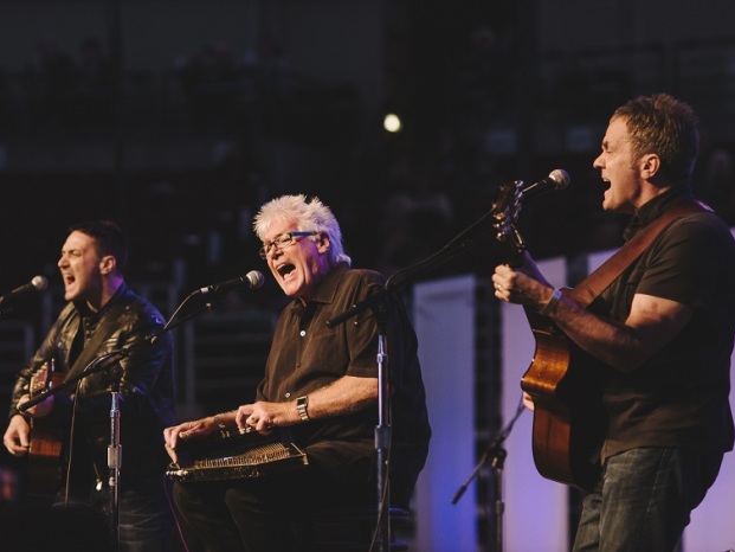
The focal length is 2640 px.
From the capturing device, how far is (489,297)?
740 inches

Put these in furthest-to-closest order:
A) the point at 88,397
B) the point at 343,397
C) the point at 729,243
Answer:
the point at 88,397 → the point at 343,397 → the point at 729,243

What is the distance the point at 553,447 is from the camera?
7.45 meters

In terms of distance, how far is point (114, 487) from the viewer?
31.4 ft

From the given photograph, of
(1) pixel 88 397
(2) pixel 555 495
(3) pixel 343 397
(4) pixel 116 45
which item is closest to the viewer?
(3) pixel 343 397

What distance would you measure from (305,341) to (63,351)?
2225 millimetres

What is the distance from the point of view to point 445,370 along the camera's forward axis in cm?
1575

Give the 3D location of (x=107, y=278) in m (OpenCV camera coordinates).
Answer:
(-1.14, 0.01, 11.53)

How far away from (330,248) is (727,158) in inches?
386

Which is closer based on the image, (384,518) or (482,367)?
(384,518)

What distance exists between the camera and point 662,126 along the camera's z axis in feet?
24.1

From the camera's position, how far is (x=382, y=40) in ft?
112

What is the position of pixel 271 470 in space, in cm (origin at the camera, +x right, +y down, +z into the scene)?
(-32, 65, 885)

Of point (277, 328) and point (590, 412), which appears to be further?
point (277, 328)

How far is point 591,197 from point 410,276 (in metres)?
15.7

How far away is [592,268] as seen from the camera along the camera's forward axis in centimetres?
1335

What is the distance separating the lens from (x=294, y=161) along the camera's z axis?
106 ft

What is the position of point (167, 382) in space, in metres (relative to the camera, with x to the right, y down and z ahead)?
(-0.86, 0.45, 11.29)

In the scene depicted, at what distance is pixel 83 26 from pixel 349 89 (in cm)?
471

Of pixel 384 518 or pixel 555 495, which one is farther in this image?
pixel 555 495

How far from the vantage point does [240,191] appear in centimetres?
2756

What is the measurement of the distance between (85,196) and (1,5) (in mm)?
8025

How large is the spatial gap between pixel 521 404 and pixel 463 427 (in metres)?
3.63
